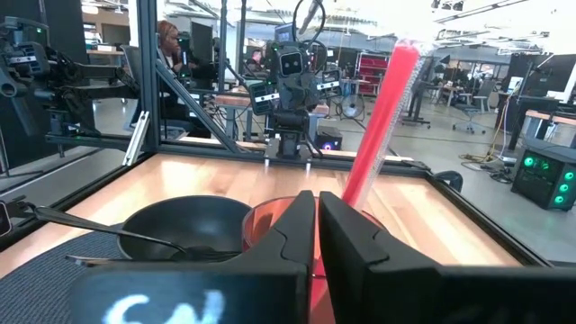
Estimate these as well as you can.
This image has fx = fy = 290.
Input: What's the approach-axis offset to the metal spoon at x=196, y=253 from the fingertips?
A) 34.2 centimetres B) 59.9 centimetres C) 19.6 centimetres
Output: C) 19.6 centimetres
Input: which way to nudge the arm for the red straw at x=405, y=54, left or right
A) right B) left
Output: A) right
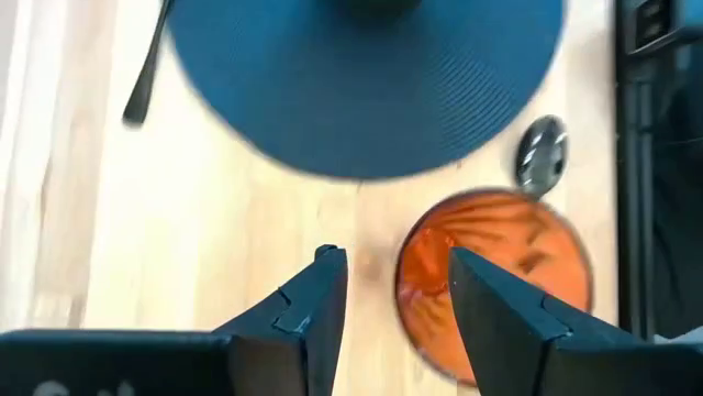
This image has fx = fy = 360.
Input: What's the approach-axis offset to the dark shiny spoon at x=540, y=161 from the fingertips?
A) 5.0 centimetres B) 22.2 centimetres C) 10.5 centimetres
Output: B) 22.2 centimetres
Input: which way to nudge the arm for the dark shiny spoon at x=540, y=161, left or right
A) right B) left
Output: A) right
